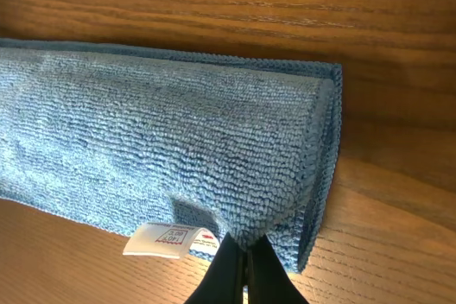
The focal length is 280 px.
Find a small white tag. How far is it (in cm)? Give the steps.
Pixel: (161, 239)
Edges: (170, 258), (173, 224)
Apparent size = √((173 − 170)² + (258 − 224)²) = 34 px
Actual size ≈ 1.4 cm
Distance from the camera = focal length × actual size / apparent size = 280 × 1.4 / 34 = 11.5 cm
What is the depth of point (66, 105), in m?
0.139
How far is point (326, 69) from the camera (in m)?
0.124
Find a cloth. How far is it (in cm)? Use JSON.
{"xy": [128, 136], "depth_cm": 11.9}
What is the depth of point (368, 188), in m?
0.129
